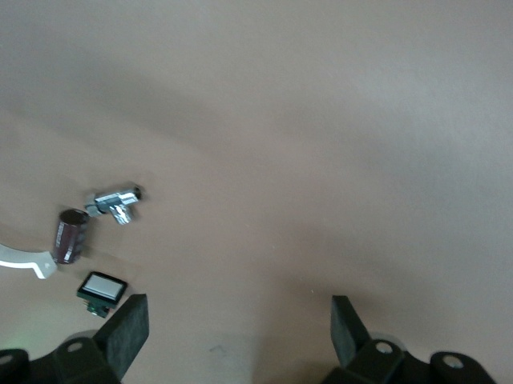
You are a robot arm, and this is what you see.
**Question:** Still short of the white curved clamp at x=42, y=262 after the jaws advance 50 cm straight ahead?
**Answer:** No.

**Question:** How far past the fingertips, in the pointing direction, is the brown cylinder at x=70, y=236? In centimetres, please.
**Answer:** 18.3

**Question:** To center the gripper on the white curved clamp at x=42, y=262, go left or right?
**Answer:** left

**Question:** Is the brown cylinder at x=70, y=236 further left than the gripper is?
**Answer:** Yes.

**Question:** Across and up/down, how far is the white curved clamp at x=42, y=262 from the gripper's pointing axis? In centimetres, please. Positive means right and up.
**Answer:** [-25.5, -3.8]

